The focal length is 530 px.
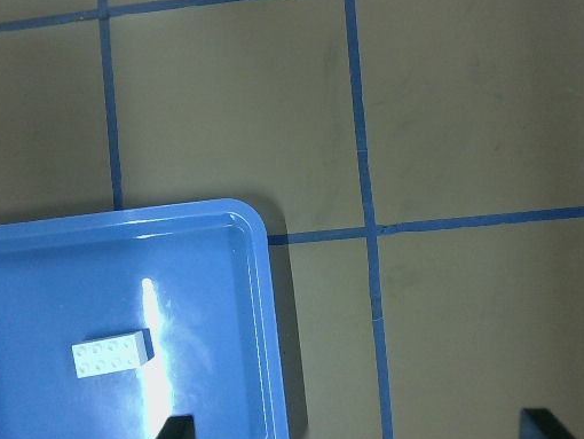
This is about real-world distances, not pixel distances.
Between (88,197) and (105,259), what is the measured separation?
0.212 feet

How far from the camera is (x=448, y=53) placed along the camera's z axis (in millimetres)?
502

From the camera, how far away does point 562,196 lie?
0.488 meters

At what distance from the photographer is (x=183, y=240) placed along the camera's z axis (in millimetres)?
528

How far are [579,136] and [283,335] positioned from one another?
0.337 meters

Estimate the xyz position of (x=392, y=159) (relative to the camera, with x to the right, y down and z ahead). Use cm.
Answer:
(9.6, -5.7, 50.7)

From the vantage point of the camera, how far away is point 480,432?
19.41 inches

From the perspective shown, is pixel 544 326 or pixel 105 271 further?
pixel 105 271

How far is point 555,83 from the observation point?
1.608 ft

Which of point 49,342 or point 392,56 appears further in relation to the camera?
point 49,342

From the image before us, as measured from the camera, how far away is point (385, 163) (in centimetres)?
50.8

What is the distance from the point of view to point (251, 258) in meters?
0.504

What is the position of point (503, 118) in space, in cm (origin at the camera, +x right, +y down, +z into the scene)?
(19.9, -9.5, 49.5)

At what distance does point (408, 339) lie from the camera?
19.80 inches

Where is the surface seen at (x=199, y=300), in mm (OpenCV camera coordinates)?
(-90, 80, 526)

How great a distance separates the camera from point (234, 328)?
1.711 ft

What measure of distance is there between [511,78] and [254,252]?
290 millimetres

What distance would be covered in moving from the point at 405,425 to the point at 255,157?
0.296 meters

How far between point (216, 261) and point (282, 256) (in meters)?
0.064

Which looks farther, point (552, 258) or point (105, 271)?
point (105, 271)

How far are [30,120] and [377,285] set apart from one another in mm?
386
